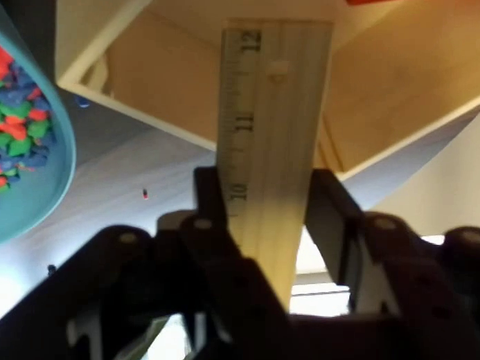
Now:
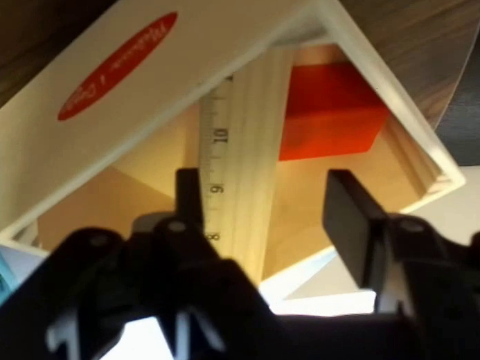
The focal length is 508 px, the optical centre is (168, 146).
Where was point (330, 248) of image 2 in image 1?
[454, 109]
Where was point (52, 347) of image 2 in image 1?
on the gripper
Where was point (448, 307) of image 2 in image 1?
on the gripper
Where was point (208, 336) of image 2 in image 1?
on the gripper
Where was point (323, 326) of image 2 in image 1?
on the gripper
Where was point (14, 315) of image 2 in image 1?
on the gripper
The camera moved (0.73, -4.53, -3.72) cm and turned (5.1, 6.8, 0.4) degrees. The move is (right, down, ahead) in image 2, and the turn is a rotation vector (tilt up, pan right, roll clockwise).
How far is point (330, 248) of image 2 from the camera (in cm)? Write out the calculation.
Same point in image 1: (454, 109)
Lens distortion: small
Corrected for the turn = (454, 109) rotated by (-5.1, -6.8, -0.4) degrees = (379, 153)
Shift in y = 153 − 248 = -95 px
Pixels from centre = 153 − 146 = 7 px
Depth = (focal length × move down − pixels from centre × move ahead) ÷ shift = (508 × (-4.53) − 7 × (-3.72)) ÷ (-95) = (-2301.24 − (-26.04)) ÷ (-95) = -2275.2 ÷ (-95) = 23.9 cm
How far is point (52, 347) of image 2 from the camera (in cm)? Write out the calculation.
Same point in image 1: it moves with the camera, so can't triangulate
Estimated depth ≈ 8.8 cm
